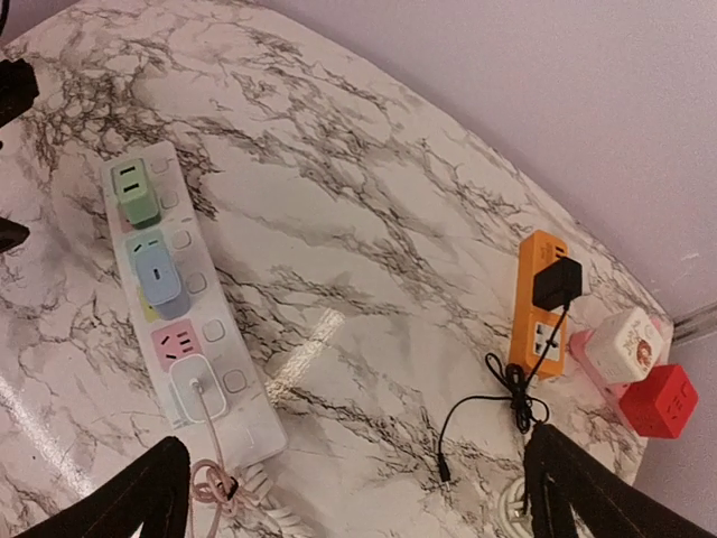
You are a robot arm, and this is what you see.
Question: depth of the surface at (601, 428)
[centimetres]
Answer: 34.5 cm

Question: depth of the surface at (270, 286)
[centimetres]
Answer: 33.4 cm

Question: depth of the surface at (504, 475)
[centimetres]
Answer: 30.6 cm

Question: depth of the surface at (639, 128)
[centimetres]
Answer: 33.7 cm

Question: depth of the surface at (375, 294)
[centimetres]
Answer: 35.3 cm

Question: depth of the surface at (33, 223)
[centimetres]
Answer: 30.1 cm

